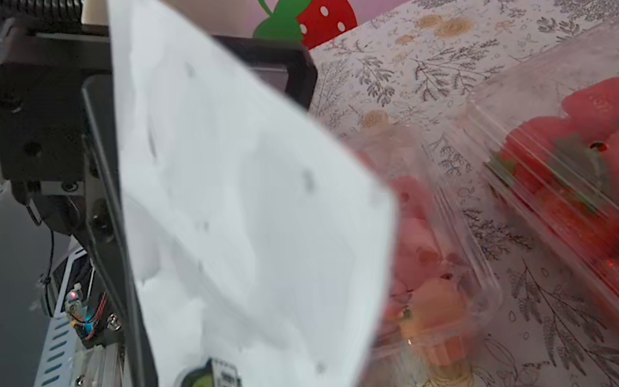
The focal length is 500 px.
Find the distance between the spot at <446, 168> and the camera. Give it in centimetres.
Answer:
~44.1 cm.
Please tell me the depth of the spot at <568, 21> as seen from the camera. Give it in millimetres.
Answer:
~529 mm.
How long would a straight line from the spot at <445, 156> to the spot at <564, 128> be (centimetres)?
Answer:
~12.6 cm.
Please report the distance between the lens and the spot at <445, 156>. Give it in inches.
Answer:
~17.8 in.
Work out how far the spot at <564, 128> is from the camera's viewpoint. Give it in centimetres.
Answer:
~33.5 cm.
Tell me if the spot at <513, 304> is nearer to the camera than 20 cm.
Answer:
Nope.
